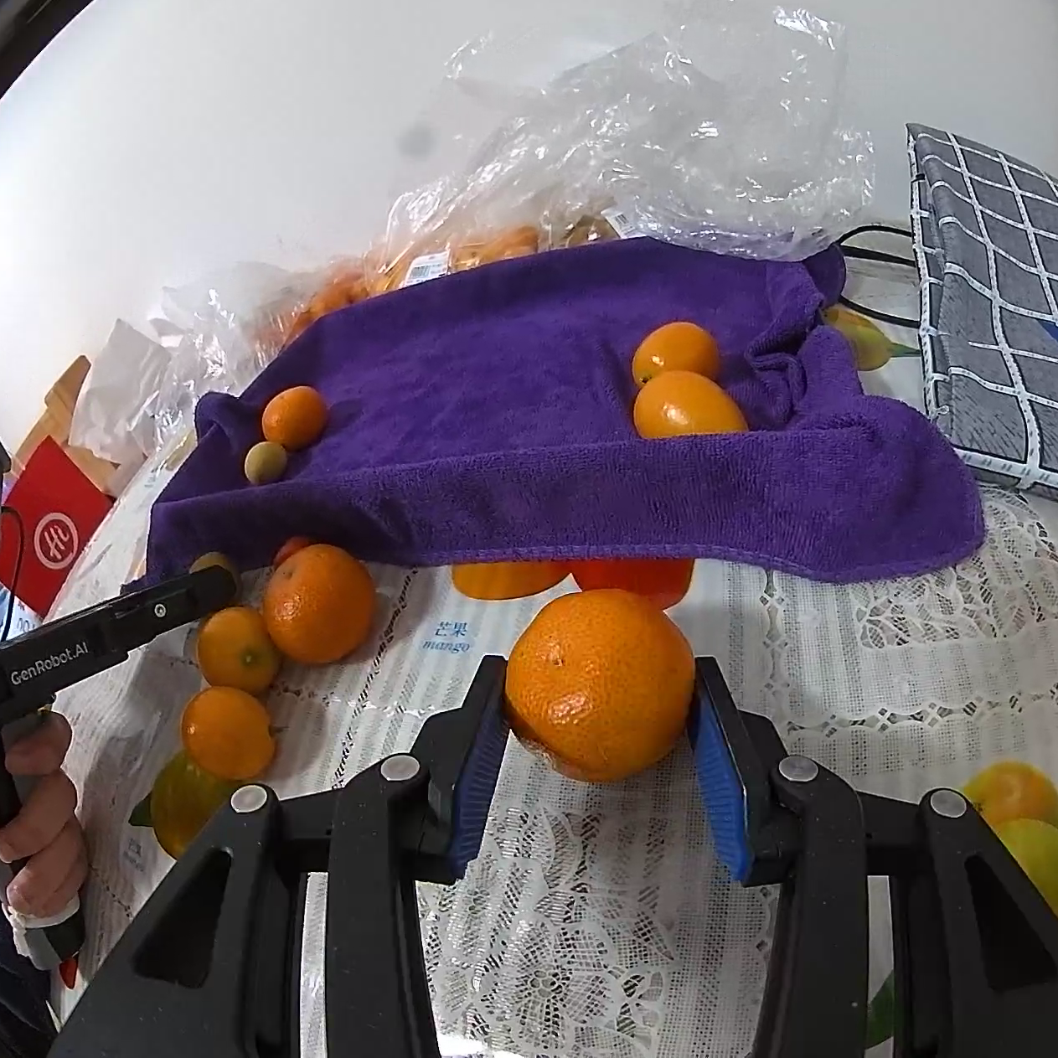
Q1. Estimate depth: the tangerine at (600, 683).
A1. 9.4 centimeters

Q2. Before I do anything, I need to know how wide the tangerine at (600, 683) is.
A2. 3.9 centimeters

